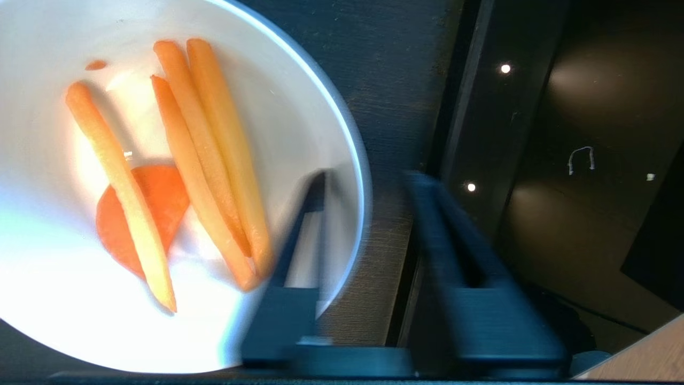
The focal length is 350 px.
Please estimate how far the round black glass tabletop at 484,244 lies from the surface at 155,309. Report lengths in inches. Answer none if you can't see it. none
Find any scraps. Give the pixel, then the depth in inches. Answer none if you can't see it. 176,160, 4.8 inches
